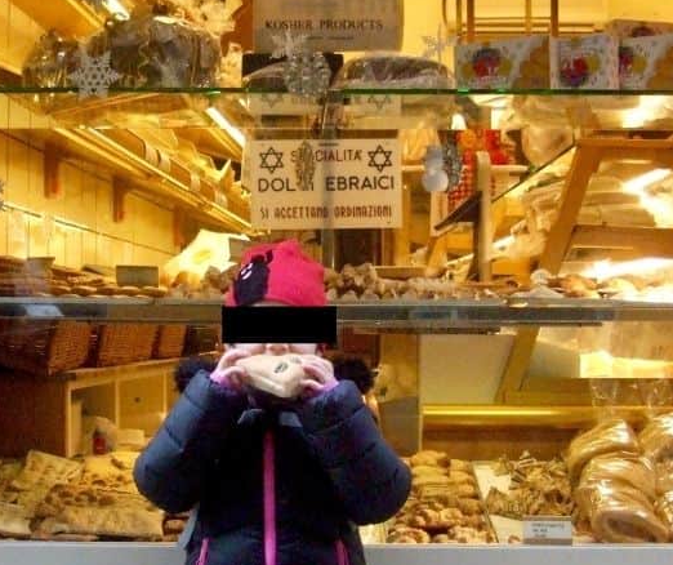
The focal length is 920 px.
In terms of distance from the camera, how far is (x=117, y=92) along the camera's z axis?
83.3 inches

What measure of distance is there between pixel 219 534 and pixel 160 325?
2.39ft

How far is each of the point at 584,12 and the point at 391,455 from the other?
4.49ft

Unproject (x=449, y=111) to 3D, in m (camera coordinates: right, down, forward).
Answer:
(0.27, -0.40, 2.20)

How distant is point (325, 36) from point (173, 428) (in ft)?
3.62

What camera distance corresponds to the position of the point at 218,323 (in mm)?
2011

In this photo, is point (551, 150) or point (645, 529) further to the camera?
point (551, 150)

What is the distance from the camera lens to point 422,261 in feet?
7.83

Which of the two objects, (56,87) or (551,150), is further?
(551,150)

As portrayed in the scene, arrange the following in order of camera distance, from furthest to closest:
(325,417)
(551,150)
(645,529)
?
(551,150) > (645,529) > (325,417)

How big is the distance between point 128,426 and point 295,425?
41.8 inches

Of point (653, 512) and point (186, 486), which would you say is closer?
point (186, 486)

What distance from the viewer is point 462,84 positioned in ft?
6.91

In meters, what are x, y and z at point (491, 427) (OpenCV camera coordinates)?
(0.41, 0.39, 2.42)

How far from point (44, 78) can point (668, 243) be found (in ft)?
5.25

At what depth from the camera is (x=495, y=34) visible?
219 cm

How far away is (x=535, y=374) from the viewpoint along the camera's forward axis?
2.40 meters

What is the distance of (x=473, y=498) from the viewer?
6.98 feet

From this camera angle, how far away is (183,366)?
1.55 meters

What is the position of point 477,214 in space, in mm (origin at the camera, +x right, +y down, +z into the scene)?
(366, -173, 2402)

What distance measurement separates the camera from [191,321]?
2.04 m

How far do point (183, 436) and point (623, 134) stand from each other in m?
1.55

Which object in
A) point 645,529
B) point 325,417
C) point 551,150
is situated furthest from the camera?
point 551,150
